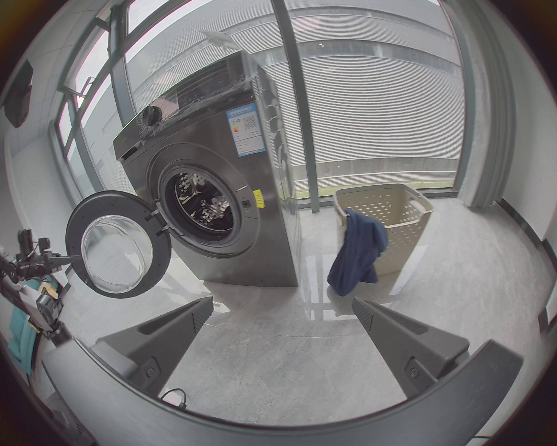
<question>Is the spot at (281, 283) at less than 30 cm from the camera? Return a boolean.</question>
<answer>false</answer>
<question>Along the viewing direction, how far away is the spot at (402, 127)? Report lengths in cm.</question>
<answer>80.0 cm</answer>
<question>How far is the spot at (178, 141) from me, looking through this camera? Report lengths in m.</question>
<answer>0.330 m</answer>
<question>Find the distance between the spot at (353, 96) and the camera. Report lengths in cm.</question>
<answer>75.6 cm</answer>
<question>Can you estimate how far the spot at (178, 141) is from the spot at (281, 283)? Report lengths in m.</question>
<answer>0.661 m</answer>
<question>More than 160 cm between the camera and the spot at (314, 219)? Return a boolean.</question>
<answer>false</answer>
